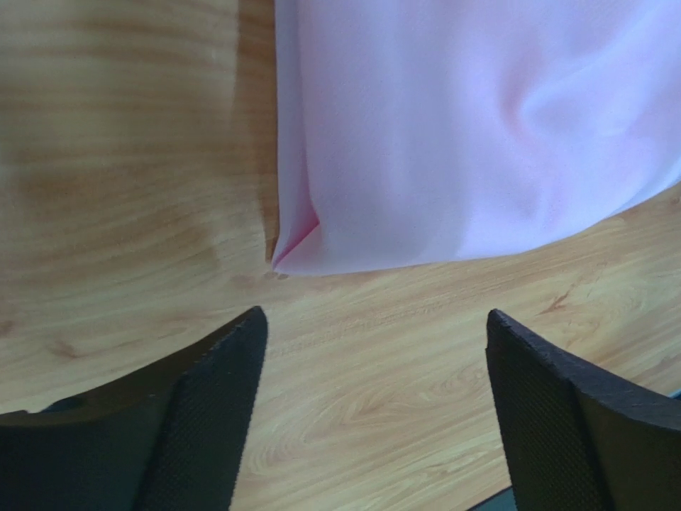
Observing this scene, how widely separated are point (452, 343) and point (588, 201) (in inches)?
4.15

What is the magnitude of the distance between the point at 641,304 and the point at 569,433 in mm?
326

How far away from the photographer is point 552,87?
0.154 meters

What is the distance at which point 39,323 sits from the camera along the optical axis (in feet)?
0.485

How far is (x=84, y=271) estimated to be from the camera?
0.482 ft

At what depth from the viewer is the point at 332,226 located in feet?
0.515

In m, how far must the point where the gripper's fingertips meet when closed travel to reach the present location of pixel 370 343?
0.076

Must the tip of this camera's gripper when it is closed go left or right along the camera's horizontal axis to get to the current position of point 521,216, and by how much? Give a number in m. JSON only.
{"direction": "right", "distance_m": 0.060}

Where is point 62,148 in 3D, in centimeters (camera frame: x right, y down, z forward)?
(-7.4, -2.9, 12.9)

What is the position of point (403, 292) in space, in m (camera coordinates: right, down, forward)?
(0.030, 0.017, 0.214)

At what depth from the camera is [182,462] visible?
88 millimetres

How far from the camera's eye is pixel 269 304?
0.602 feet

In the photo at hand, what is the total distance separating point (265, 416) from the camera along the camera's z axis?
0.212 meters

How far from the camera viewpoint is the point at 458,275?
0.743ft

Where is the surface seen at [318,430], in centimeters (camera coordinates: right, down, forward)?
(-1.1, 8.9, 23.5)

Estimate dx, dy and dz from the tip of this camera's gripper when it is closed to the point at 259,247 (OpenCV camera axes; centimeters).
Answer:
(-4.0, -2.3, 2.1)

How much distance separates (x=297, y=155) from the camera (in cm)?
15.7

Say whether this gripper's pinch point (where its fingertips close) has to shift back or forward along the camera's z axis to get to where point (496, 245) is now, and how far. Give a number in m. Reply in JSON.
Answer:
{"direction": "forward", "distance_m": 0.030}

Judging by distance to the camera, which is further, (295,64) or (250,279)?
(250,279)

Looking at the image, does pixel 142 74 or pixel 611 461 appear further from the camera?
pixel 142 74

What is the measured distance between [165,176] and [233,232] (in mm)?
29

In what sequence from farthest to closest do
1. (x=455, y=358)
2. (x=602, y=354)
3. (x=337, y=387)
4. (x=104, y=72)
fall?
(x=602, y=354) → (x=455, y=358) → (x=337, y=387) → (x=104, y=72)

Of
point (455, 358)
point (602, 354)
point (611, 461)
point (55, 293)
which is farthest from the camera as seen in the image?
point (602, 354)

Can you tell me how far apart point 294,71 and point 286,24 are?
13mm

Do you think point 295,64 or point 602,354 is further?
point 602,354

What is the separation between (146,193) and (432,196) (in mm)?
90

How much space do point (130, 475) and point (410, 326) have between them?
6.74 inches
